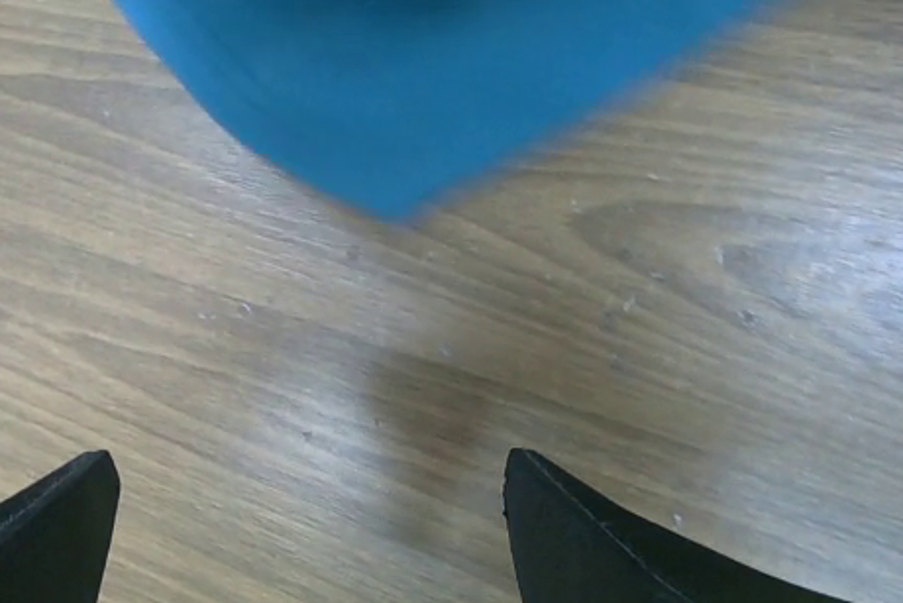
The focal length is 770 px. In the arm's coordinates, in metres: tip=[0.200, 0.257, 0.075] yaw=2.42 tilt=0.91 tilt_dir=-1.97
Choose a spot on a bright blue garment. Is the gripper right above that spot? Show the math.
Bright blue garment: pixel (387, 55)
Spot straight below the gripper: (404, 437)
Error right in the image ≈ 0.000 m
Error up in the image ≈ 0.098 m
Image right, in the arm's axes = (cos(yaw), sin(yaw)) = (cos(2.42), sin(2.42)) = (-0.751, 0.661)
Image up, in the arm's axes = (-sin(yaw), cos(yaw)) = (-0.661, -0.751)
Move = error right × image right + error up × image up = 0.000 × (-0.751, 0.661) + 0.098 × (-0.661, -0.751) = (-0.065, -0.074) m
New position = tip + move = (0.200, 0.257) + (-0.065, -0.074) = (0.135, 0.183) m
Distance to move = √((-0.065)² + (-0.074)²) = 0.098 m
Lined up (within 0.02 m)? 0.098 ≥ 0.02, so no
